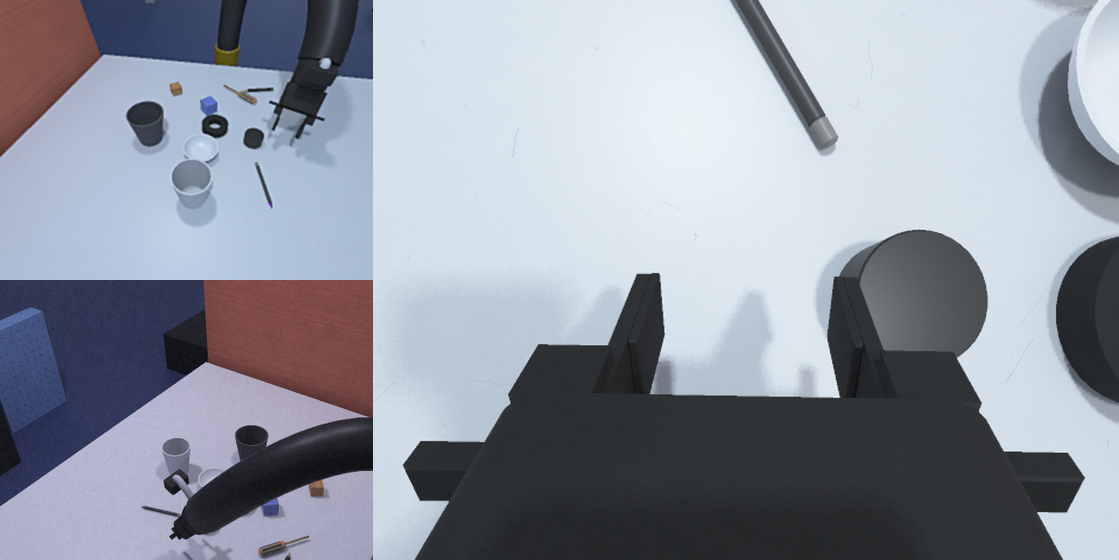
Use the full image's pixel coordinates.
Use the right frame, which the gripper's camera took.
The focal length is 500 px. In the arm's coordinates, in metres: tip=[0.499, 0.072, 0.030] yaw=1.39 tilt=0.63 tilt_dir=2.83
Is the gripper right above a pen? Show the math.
Pen: pixel (788, 72)
Spot straight below the gripper: (732, 312)
Error right in the picture ≈ 0.019 m
Error up in the picture ≈ 0.087 m
Picture right, in the arm's axes = (cos(yaw), sin(yaw)) = (cos(1.39), sin(1.39)) = (0.180, 0.984)
Picture up, in the arm's axes = (-sin(yaw), cos(yaw)) = (-0.984, 0.180)
Move = error right × picture right + error up × picture up = 0.019 × (0.180, 0.984) + 0.087 × (-0.984, 0.180) = (-0.082, 0.034) m
Goal = tip + move = (0.499, 0.072) + (-0.082, 0.034) = (0.417, 0.106) m
Length of the move = √((-0.082)² + 0.034²) = 0.089 m
Lined up (within 0.02 m)? 0.089 ≥ 0.02, so no
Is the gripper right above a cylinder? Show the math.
Cylinder: pixel (921, 292)
Spot straight below the gripper: (732, 312)
Error right in the picture ≈ 0.059 m
Error up in the picture ≈ 0.007 m
Picture right, in the arm's axes = (cos(yaw), sin(yaw)) = (cos(1.39), sin(1.39)) = (0.180, 0.984)
Picture up, in the arm's axes = (-sin(yaw), cos(yaw)) = (-0.984, 0.180)
Move = error right × picture right + error up × picture up = 0.059 × (0.180, 0.984) + 0.007 × (-0.984, 0.180) = (0.004, 0.059) m
Goal = tip + move = (0.499, 0.072) + (0.004, 0.059) = (0.503, 0.131) m
Length of the move = √(0.004² + 0.059²) = 0.059 m
Lined up (within 0.02 m)? 0.059 ≥ 0.02, so no
